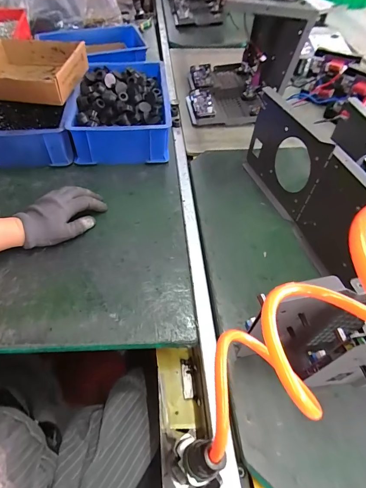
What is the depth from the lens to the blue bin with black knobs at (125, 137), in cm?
66.1
